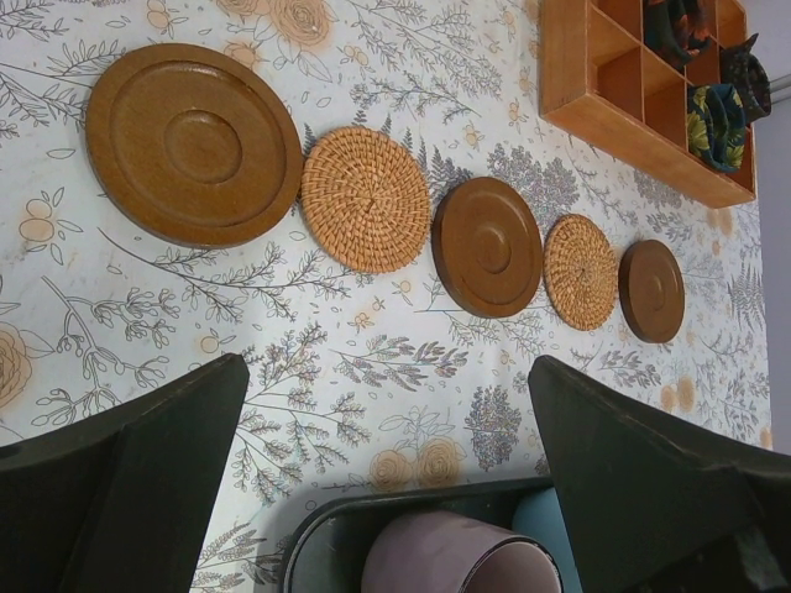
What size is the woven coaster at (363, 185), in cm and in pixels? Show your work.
Real span ≈ 9.5 cm
Edge pixels: (365, 129), (365, 271)
Apparent span = 271 − 129 = 142 px
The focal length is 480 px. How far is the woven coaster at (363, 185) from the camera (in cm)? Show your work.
Distance = focal length × real span ÷ apparent span = 480 × 9.5 ÷ 142 = 32.1 cm
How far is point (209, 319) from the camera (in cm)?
25.7
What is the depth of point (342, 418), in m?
0.296
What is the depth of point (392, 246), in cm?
32.0
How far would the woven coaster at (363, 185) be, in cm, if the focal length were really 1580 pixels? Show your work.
Distance = focal length × real span ÷ apparent span = 1580 × 9.5 ÷ 142 = 105.7 cm
